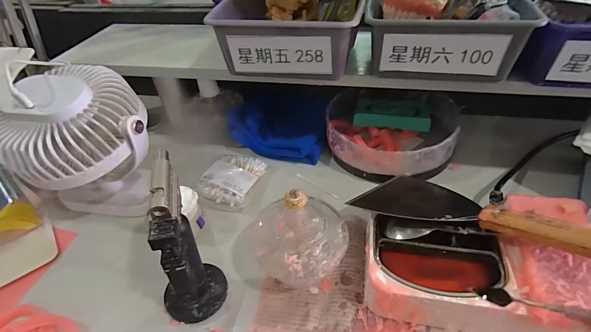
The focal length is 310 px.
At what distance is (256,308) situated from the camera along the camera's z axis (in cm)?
30.9

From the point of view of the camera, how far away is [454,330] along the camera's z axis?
27.9 centimetres

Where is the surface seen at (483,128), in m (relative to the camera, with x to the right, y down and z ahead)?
(0.302, -0.060, 0.504)

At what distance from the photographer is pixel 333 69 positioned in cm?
34.4

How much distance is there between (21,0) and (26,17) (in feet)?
0.080

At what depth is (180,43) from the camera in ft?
1.629

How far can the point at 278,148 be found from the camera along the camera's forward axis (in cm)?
45.1

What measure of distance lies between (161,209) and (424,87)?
0.298 meters

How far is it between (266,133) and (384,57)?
205 mm

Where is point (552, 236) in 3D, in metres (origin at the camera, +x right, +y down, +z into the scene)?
(0.200, 0.055, 0.245)

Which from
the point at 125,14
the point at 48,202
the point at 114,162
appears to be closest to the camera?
the point at 114,162

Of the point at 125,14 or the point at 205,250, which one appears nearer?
the point at 205,250

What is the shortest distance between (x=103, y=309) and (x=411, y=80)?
40.2 centimetres

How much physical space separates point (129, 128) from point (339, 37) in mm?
238

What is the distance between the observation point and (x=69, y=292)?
328 millimetres

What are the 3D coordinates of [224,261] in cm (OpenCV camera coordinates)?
(-7.9, 10.6, 34.8)

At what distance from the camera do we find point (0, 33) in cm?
46.4

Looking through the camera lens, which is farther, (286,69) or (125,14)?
(125,14)

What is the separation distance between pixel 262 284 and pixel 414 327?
0.151m

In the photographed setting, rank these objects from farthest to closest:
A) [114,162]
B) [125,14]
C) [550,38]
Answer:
[125,14]
[114,162]
[550,38]

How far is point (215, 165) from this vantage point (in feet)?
1.417

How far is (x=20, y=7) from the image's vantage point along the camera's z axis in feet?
1.557

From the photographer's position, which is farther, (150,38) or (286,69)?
(150,38)
